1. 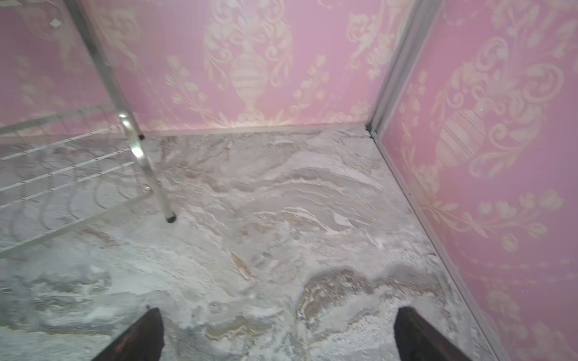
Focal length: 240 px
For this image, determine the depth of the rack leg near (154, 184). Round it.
33 cm
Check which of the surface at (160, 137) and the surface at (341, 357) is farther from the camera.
The surface at (160, 137)
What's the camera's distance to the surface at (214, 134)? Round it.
54 cm
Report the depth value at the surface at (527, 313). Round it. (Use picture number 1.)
33 cm
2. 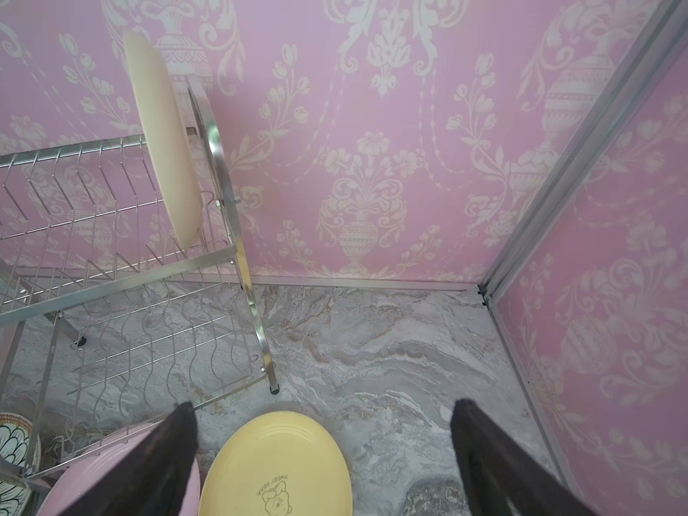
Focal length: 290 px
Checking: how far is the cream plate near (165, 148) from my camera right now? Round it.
22 cm
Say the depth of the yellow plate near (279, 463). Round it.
43 cm
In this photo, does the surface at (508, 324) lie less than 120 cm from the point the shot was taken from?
Yes
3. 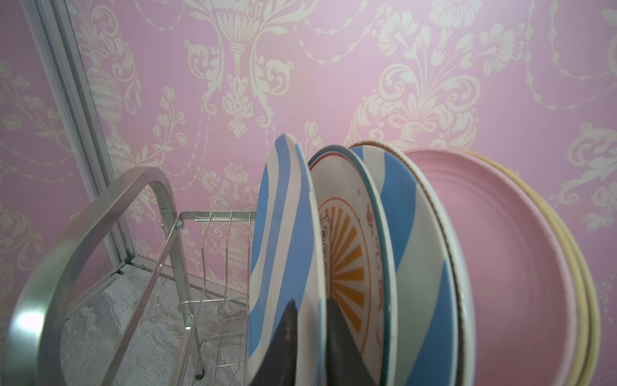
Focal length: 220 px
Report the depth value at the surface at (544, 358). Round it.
11 cm
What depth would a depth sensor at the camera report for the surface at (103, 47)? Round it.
38 cm
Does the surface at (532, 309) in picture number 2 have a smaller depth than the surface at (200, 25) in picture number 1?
No
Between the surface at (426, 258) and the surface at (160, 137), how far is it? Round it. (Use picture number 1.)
56 cm
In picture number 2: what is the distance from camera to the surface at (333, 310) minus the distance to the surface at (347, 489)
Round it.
22 cm
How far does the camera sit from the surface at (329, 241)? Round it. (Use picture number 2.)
61 cm
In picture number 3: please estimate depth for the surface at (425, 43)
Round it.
27 cm
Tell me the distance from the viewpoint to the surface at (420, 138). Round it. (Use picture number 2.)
47 cm
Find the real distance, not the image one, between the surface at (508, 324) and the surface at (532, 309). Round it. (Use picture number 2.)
5 cm
